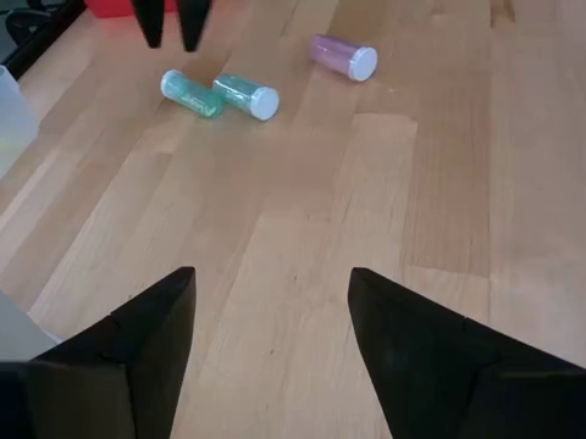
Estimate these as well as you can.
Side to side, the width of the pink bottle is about 2.5 cm.
